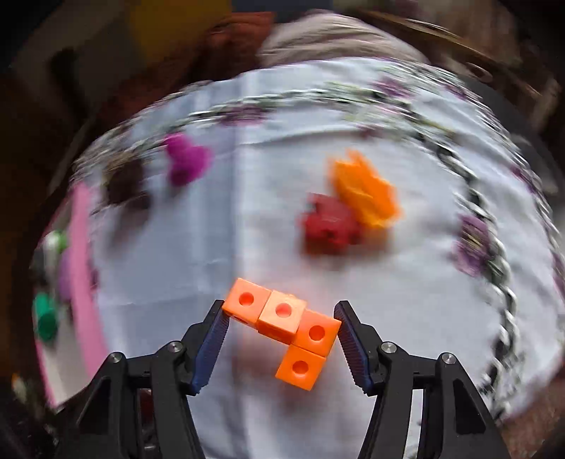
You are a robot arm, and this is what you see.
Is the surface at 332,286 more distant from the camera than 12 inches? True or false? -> false
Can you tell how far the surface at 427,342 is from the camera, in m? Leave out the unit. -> 0.114
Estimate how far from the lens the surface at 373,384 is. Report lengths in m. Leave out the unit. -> 0.061
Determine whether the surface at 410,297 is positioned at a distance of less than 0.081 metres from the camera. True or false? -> false
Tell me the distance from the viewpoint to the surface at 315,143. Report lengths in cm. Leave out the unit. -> 19.1
